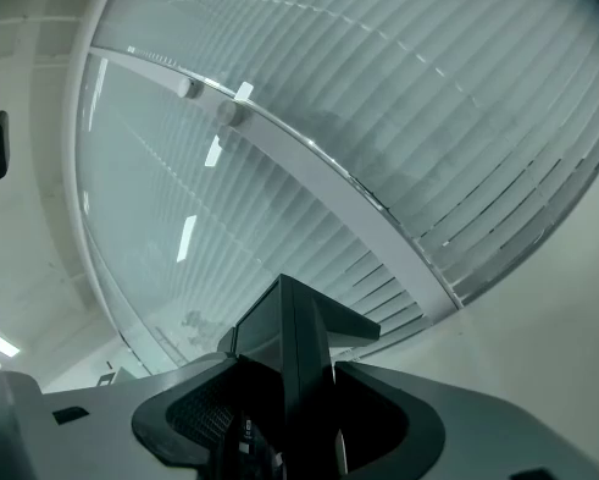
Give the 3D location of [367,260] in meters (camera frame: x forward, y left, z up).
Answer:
(0.223, -0.085, -0.024)

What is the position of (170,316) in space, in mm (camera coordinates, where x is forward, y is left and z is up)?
(524, 457, -260)

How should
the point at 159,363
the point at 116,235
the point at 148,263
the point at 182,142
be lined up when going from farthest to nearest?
the point at 159,363 > the point at 116,235 > the point at 148,263 > the point at 182,142

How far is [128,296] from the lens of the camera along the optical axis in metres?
0.699

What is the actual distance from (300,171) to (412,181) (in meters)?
0.114

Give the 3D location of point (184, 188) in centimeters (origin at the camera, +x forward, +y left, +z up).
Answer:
(31.5, 21.5, 10.4)

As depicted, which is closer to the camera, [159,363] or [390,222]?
[390,222]

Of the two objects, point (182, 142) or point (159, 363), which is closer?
point (182, 142)

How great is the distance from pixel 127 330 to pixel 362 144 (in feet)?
7.108

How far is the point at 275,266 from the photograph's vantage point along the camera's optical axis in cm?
28.6

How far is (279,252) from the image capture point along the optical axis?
0.895 feet

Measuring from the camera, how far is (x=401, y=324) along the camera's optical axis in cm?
22.3

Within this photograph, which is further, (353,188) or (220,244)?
(220,244)

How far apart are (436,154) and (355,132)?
8.2 centimetres

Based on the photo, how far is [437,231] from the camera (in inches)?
6.69

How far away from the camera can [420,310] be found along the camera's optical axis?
0.680 feet

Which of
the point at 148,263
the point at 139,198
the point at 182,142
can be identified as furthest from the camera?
the point at 148,263

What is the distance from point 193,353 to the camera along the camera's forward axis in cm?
54.6

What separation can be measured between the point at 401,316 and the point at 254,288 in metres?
0.244

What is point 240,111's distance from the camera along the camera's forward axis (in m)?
0.190

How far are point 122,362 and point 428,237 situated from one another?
4181 mm

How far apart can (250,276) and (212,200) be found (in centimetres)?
14.7

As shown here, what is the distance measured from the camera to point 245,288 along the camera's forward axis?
1.077ft
